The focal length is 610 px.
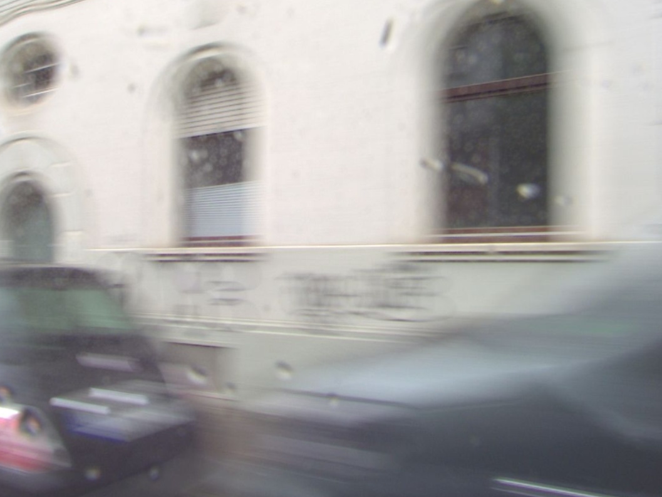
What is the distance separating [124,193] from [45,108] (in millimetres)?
1875

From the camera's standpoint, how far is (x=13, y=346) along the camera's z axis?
10.9 feet

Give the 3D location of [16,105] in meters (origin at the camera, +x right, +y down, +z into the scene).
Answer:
(-4.55, -1.95, 8.14)

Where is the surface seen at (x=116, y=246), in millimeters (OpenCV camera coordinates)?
(-2629, -20, 6981)

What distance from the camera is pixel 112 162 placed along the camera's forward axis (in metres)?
7.08

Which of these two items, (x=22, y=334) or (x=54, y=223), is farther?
(x=54, y=223)

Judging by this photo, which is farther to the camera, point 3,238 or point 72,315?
point 3,238

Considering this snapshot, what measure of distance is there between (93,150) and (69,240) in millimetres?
1131

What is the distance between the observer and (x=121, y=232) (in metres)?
6.99

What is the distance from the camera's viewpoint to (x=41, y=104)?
25.4 ft

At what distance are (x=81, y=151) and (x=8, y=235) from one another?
2.04 m

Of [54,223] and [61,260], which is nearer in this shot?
[61,260]

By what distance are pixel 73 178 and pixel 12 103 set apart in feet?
6.05

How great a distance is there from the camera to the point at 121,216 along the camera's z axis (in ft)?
22.9

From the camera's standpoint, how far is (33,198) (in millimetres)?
8097

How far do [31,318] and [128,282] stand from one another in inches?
135

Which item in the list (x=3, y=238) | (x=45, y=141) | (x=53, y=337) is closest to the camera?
(x=53, y=337)

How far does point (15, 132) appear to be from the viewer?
7844 millimetres

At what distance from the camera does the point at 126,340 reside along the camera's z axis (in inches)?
131

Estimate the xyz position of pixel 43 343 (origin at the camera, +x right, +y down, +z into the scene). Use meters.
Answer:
(-1.75, 0.55, 3.44)

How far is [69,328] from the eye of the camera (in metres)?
3.65

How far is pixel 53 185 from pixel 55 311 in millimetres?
4737

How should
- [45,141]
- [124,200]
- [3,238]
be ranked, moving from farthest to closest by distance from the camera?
[3,238] → [45,141] → [124,200]
